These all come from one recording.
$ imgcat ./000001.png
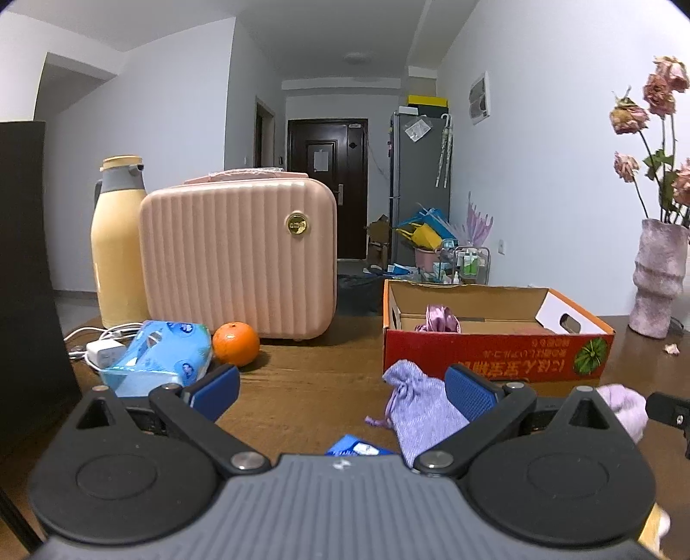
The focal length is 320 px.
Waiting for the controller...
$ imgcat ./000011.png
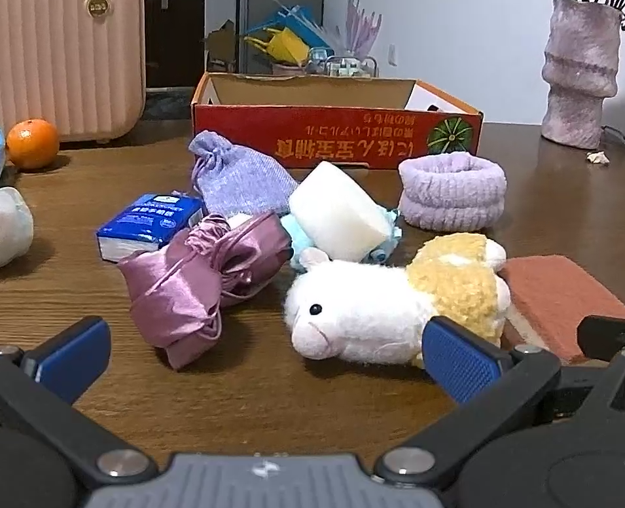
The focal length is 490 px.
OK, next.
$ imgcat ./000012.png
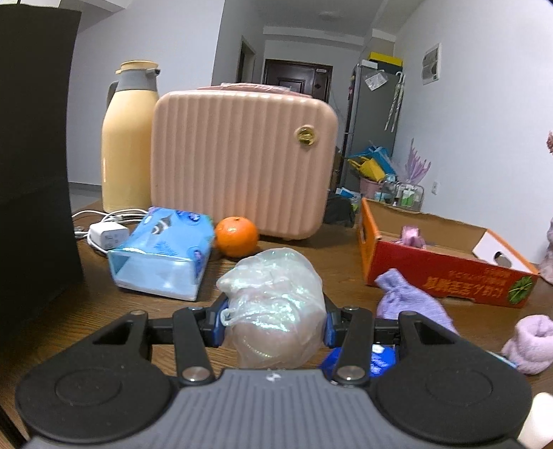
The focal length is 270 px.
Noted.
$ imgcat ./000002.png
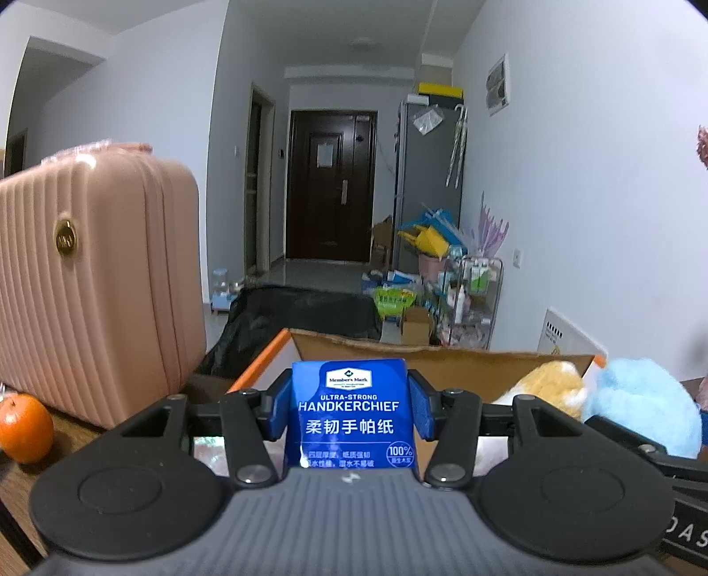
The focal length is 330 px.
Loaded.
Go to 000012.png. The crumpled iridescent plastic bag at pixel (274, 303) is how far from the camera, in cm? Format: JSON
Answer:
{"value_cm": 11.5}
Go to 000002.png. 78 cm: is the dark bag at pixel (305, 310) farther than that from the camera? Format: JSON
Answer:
{"value": true}
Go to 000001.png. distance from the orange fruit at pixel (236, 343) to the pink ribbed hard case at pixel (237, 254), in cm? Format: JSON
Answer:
{"value_cm": 12.4}
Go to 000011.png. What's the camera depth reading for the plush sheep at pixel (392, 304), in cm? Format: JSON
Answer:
{"value_cm": 23.9}
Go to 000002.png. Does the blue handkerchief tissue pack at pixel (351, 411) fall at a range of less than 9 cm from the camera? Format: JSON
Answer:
{"value": false}
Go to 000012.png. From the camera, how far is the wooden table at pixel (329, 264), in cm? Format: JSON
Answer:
{"value_cm": 39.6}
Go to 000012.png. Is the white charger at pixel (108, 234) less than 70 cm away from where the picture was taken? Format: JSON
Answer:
{"value": true}
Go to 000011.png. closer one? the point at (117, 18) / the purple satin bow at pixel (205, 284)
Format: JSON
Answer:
{"value": "purple satin bow at pixel (205, 284)"}
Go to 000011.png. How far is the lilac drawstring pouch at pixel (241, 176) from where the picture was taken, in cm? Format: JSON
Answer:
{"value_cm": 41.0}
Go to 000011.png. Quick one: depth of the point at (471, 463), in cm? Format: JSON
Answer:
{"value_cm": 6.4}
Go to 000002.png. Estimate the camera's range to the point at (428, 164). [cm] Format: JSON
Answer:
{"value_cm": 255.4}
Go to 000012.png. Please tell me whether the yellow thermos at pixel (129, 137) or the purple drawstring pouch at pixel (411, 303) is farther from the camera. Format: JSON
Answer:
{"value": "yellow thermos"}
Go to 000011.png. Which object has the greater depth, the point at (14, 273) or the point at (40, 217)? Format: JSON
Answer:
{"value": "point at (40, 217)"}
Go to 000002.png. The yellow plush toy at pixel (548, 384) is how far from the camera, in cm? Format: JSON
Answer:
{"value_cm": 18.8}
